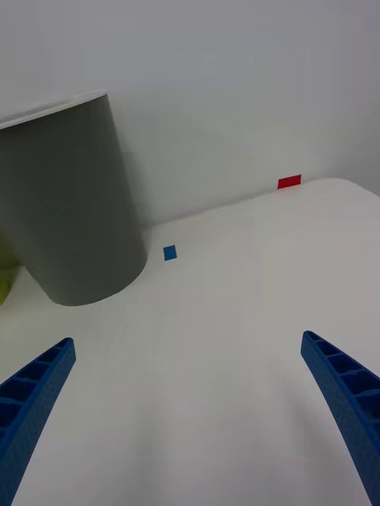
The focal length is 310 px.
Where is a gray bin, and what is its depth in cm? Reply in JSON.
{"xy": [71, 214], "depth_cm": 33.9}
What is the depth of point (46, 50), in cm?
39.4
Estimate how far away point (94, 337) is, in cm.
35.6
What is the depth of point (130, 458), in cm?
23.8
